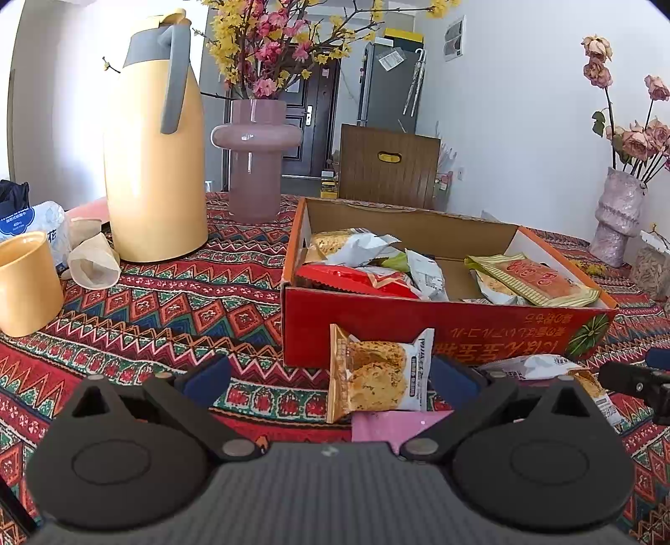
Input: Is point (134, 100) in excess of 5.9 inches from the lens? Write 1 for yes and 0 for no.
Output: 1
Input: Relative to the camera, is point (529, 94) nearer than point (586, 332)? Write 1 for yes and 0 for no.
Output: 0
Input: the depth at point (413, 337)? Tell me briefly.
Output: Approximately 8.2 inches.
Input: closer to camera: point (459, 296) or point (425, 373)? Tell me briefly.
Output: I'd say point (425, 373).
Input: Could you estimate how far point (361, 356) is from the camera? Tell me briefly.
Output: Estimated at 7.2 inches.
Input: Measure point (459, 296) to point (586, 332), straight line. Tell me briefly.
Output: Somewhere around 6.1 inches.
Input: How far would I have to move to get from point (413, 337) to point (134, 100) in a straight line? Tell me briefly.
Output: It's about 14.4 inches.
